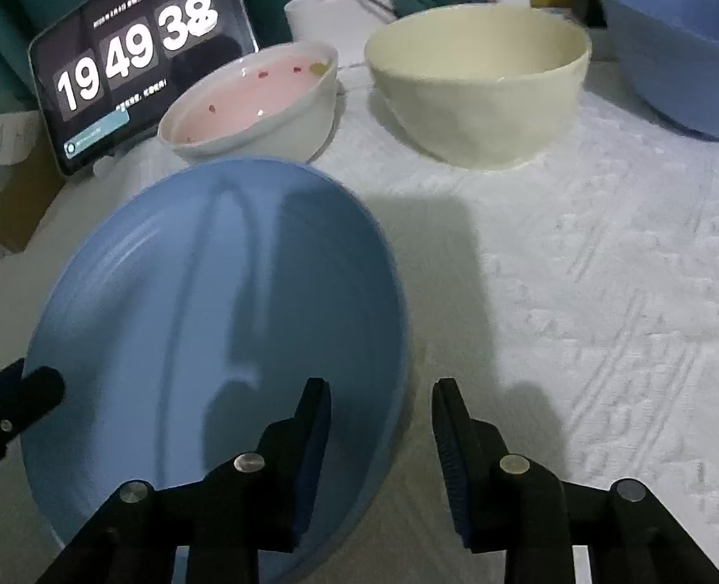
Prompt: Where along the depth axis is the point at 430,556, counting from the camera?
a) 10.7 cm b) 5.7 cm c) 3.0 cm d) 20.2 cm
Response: a) 10.7 cm

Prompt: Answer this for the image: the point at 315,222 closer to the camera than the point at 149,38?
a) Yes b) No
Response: a) Yes

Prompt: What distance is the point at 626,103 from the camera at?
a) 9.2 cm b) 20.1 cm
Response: b) 20.1 cm

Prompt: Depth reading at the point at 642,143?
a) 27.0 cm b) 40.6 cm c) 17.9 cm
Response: c) 17.9 cm

